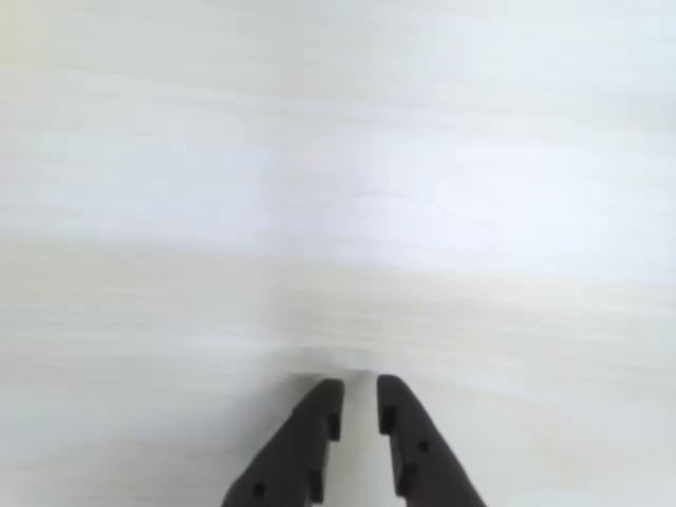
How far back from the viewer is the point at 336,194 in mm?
130

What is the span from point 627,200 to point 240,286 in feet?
0.473

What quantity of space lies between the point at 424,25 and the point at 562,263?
9.8 cm

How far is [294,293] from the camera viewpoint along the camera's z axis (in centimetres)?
13.1

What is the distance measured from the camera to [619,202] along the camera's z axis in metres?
0.133

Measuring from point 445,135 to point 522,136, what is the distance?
28 millimetres

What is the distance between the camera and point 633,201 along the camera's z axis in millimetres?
133

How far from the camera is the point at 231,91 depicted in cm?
12.8

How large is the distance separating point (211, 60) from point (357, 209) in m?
0.072

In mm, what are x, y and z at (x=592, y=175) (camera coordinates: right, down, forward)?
(102, -37, 132)

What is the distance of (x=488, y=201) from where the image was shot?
0.432ft

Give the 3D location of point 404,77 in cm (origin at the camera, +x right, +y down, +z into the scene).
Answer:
(3.4, -7.0, 12.9)

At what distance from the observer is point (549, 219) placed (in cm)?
13.3

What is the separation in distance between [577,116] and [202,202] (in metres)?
0.137

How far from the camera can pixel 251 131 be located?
0.128 m

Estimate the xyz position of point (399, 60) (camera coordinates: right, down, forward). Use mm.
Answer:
(32, -76, 129)

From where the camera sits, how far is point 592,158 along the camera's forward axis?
13.2cm

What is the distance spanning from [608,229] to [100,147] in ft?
0.601
